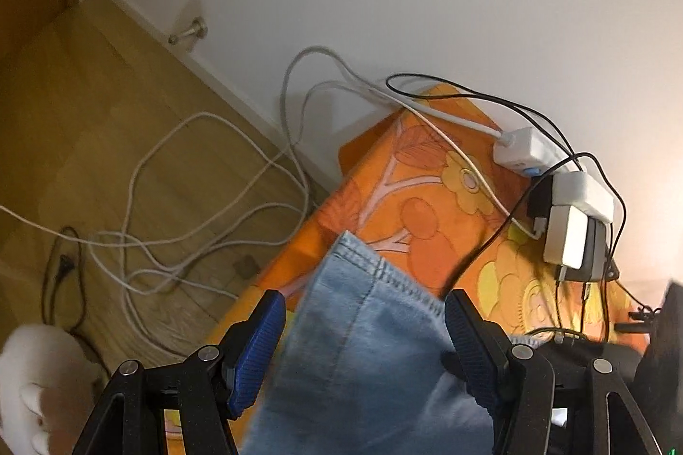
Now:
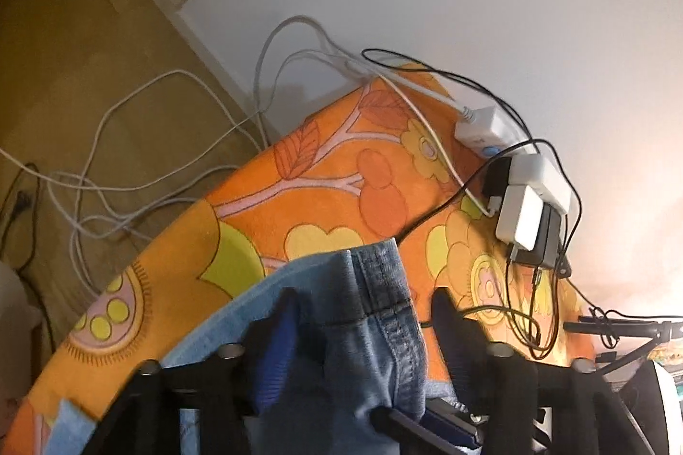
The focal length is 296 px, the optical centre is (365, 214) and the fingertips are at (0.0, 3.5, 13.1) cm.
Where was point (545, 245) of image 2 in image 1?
[592, 260]
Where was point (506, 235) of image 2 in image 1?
[554, 259]
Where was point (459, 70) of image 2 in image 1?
[489, 87]
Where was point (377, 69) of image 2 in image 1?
[404, 100]
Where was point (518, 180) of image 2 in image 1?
[562, 200]
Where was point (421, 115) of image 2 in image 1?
[457, 146]
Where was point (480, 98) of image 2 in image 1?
[515, 117]
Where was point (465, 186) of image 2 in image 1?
[510, 216]
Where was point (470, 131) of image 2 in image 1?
[509, 156]
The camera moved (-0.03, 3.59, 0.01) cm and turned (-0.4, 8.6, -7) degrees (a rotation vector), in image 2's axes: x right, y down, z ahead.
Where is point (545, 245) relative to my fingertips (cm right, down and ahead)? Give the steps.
Match in image 1: (592, 260)
Lens distortion: too large to triangulate
Depth ~ 24.9 cm
Right of the camera ~ 17.5 cm
Down from the camera ~ 3.0 cm
Offset = (right, down, depth) - fingertips = (17.5, 3.0, 24.9) - (0.0, 3.5, 13.1) = (17.5, -0.5, 11.8) cm
Between the fingers? no
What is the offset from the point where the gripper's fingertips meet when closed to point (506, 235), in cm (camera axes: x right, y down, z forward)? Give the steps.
Match in image 1: (554, 259)
Lens distortion: too large to triangulate
Depth ~ 23.9 cm
Right of the camera ~ 12.4 cm
Down from the camera ~ 1.8 cm
Offset = (right, down, depth) - fingertips = (12.4, 1.8, 23.9) - (0.0, 3.5, 13.1) = (12.4, -1.7, 10.8) cm
Between the fingers? no
